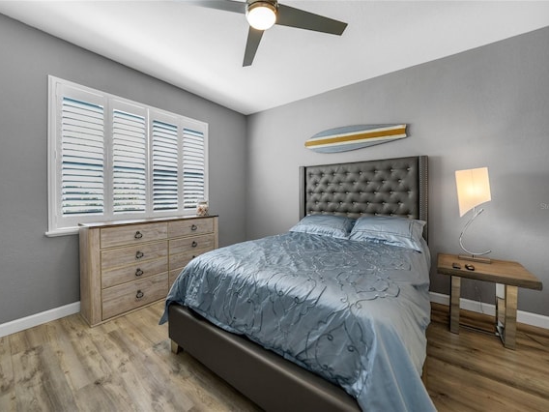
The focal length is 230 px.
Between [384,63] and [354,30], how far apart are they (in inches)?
28.9

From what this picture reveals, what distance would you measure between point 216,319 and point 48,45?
9.24 feet

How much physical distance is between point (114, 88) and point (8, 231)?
1.69m

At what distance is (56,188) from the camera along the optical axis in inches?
82.7

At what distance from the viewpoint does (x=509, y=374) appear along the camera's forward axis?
1.56 metres

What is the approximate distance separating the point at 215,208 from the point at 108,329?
2.06 meters

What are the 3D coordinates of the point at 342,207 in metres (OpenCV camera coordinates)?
(0.87, 0.02, 3.08)

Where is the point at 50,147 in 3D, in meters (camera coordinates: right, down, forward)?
(-2.05, -0.53, 2.06)

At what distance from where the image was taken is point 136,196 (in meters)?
2.72

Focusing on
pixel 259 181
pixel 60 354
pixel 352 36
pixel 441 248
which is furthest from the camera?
pixel 259 181

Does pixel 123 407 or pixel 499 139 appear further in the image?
pixel 499 139

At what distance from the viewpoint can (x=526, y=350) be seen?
1.81 m

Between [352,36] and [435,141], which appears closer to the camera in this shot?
[352,36]

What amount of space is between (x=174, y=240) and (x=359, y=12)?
2.78 m

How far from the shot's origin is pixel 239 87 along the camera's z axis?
3.12 m

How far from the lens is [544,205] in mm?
2134

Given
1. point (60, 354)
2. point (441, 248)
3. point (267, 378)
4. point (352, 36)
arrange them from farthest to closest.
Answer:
point (441, 248) → point (352, 36) → point (60, 354) → point (267, 378)

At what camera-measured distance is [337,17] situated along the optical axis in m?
1.93

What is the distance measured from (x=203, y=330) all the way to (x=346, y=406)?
924 mm

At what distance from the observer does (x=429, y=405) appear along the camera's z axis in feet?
3.04

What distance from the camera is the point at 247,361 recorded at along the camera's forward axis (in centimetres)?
127

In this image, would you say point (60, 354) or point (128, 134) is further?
point (128, 134)

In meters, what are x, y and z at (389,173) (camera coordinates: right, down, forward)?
(1.31, -0.37, 2.76)
